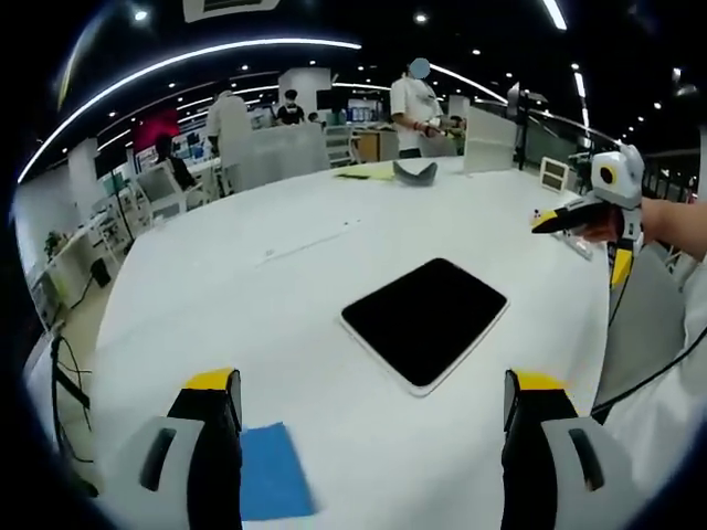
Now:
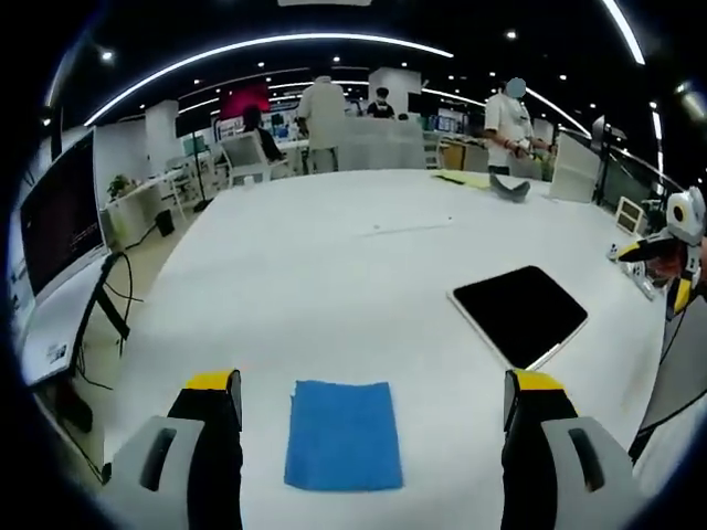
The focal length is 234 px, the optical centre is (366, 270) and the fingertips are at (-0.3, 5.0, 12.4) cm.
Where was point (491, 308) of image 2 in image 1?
[384, 322]
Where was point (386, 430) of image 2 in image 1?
[288, 466]
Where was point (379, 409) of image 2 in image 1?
[279, 448]
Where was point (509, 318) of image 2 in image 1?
[407, 328]
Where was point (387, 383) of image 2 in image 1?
[281, 423]
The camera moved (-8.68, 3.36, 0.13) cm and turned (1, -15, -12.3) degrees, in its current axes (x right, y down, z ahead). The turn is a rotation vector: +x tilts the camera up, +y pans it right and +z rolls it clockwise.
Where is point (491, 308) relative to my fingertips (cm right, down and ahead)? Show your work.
Match in image 1: (384, 322)
Lens distortion: too large to triangulate
Depth by eye ≈ 28.8 cm
Right of the camera ≈ 17.3 cm
Down from the camera ≈ 5.3 cm
From the fingertips = (right, down, depth) − fingertips = (17.3, 5.3, 28.8) − (-0.3, 5.0, 12.4) = (17.6, 0.3, 16.4) cm
If I closed now, would that point be between the fingertips? no
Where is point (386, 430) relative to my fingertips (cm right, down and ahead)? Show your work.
Match in image 1: (288, 466)
Lens distortion: too large to triangulate
Depth by eye ≈ 16.7 cm
Right of the camera ≈ 1.7 cm
Down from the camera ≈ 13.8 cm
From the fingertips = (right, down, depth) − fingertips = (1.7, 13.8, 16.7) − (-0.3, 5.0, 12.4) = (2.0, 8.8, 4.3) cm
If I closed now, would that point be between the fingertips? no
